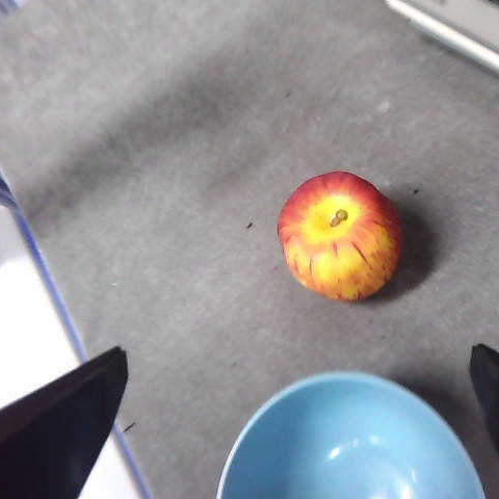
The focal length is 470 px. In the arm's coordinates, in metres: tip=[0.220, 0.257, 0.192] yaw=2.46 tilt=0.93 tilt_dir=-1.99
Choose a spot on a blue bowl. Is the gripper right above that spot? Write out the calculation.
Blue bowl: pixel (351, 442)
Going straight down, the gripper lands at: (394, 440)
Gap right in the picture ≈ -0.025 m
Gap up in the picture ≈ 0.000 m
Picture right, in the arm's axes = (cos(yaw), sin(yaw)) = (cos(2.46), sin(2.46)) = (-0.777, 0.630)
Picture up, in the arm's axes = (-sin(yaw), cos(yaw)) = (-0.630, -0.777)
Move = gap right · picture right + gap up · picture up = -0.025 · (-0.777, 0.630) + 0.000 · (-0.630, -0.777) = (0.019, -0.016) m
Goal = tip + move = (0.220, 0.257) + (0.019, -0.016) = (0.239, 0.241) m
Length of the move = √(0.019² + (-0.016)²) = 0.025 m
Lined up (within 0.02 m)? 0.025 ≥ 0.02, so no
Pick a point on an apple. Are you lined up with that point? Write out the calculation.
Apple: pixel (339, 236)
Going straight down, the gripper lands at: (394, 440)
Gap right in the picture ≈ -0.011 m
Gap up in the picture ≈ 0.096 m
Picture right, in the arm's axes = (cos(yaw), sin(yaw)) = (cos(2.46), sin(2.46)) = (-0.777, 0.630)
Picture up, in the arm's axes = (-sin(yaw), cos(yaw)) = (-0.630, -0.777)
Move = gap right · picture right + gap up · picture up = -0.011 · (-0.777, 0.630) + 0.096 · (-0.630, -0.777) = (-0.052, -0.082) m
Goal = tip + move = (0.220, 0.257) + (-0.052, -0.082) = (0.168, 0.175) m
Length of the move = √((-0.052)² + (-0.082)²) = 0.097 m
Lined up (within 0.02 m)? 0.097 ≥ 0.02, so no
